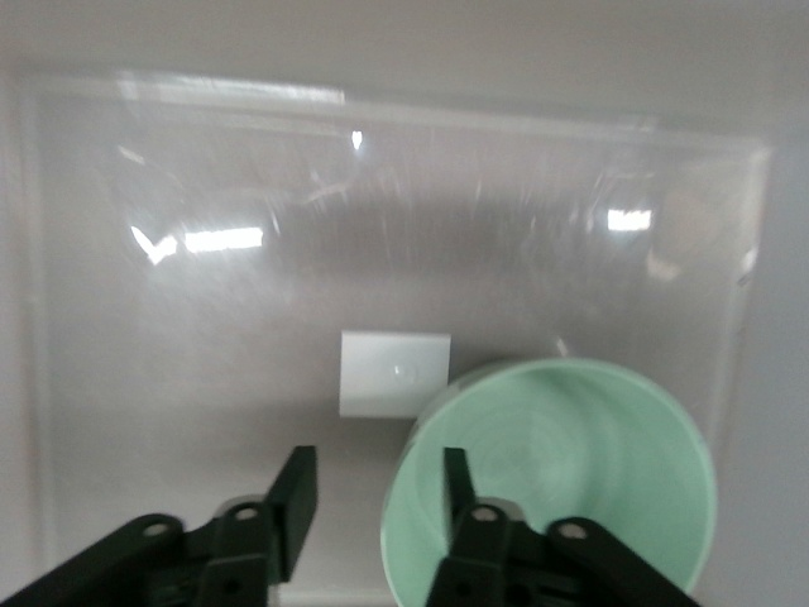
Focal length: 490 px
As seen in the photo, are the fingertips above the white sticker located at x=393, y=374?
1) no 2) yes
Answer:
1)
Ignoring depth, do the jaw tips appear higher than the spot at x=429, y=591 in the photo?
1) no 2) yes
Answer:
2)
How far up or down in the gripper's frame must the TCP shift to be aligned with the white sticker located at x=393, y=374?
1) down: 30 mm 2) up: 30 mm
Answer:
2)
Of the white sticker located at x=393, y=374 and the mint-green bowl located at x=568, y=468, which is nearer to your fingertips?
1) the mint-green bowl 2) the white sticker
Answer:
2)
